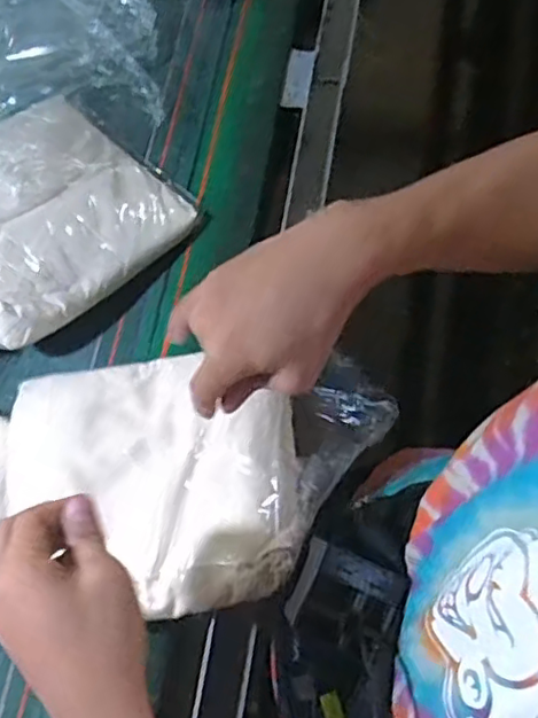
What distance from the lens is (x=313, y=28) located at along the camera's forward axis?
752 millimetres

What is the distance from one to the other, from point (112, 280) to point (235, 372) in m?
0.268

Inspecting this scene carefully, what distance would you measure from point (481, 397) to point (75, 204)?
1046 mm

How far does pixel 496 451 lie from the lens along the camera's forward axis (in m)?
0.413

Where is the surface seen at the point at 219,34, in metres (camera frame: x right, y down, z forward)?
(-0.055, -0.349, 0.742)

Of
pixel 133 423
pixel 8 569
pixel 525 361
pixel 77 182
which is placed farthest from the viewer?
pixel 525 361

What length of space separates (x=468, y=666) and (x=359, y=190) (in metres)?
1.502

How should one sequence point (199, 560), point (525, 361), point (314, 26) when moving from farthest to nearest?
1. point (525, 361)
2. point (314, 26)
3. point (199, 560)

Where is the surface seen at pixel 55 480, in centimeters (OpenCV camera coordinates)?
(-17.0, 9.6, 53.0)

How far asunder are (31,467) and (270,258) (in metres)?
0.285

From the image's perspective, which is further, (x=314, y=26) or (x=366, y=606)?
(x=314, y=26)

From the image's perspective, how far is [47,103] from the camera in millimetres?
672

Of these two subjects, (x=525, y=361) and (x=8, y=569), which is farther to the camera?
(x=525, y=361)

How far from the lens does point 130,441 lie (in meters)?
0.545

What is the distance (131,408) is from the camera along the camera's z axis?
22.20 inches

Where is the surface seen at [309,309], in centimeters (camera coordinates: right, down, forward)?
(2.0, -2.7, 37.8)

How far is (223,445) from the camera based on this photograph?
53.1cm

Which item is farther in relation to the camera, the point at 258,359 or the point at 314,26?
the point at 314,26

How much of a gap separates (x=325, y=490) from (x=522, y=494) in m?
0.181

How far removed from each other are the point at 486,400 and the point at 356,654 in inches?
43.35

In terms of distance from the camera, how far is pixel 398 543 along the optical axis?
1.540 ft

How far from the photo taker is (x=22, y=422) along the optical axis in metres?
0.559

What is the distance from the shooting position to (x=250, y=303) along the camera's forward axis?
375 mm
